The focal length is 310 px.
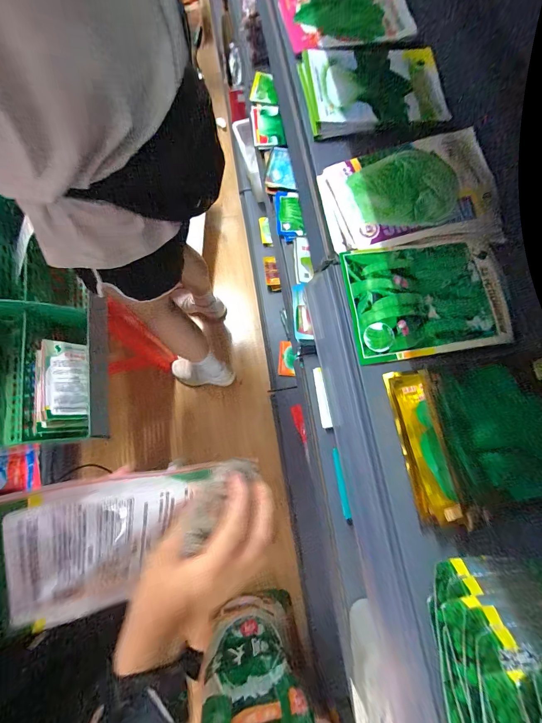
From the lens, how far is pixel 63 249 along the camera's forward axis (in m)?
0.473

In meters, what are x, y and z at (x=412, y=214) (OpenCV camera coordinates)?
(0.162, -0.169, 0.352)

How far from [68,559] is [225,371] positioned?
0.936 metres

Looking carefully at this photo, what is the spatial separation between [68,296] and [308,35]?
75.7cm

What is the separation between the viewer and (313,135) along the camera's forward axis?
40.7cm

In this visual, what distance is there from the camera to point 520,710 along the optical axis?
191 millimetres

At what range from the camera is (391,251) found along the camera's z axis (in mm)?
345

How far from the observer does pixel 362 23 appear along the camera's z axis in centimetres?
46.9

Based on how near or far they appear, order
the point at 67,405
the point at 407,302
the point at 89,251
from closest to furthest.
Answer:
the point at 407,302
the point at 89,251
the point at 67,405

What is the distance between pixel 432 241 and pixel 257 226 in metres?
1.089

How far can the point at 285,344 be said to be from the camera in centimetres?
111.0

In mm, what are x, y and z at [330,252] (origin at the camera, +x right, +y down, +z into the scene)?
(72, -131, 369)

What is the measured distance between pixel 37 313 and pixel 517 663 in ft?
2.969

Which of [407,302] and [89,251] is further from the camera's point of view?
[89,251]

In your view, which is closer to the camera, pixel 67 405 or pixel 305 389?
pixel 67 405

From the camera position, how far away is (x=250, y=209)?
1347 mm

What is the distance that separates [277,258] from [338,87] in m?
0.737

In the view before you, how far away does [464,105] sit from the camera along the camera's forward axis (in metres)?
0.682

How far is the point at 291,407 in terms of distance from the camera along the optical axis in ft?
3.435

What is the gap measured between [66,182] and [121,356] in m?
0.843

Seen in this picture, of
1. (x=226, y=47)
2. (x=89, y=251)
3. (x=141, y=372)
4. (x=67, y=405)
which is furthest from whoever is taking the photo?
(x=226, y=47)

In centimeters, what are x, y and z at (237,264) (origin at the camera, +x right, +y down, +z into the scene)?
(-19.3, -55.5, 174.8)

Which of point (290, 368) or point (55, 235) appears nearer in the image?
point (55, 235)
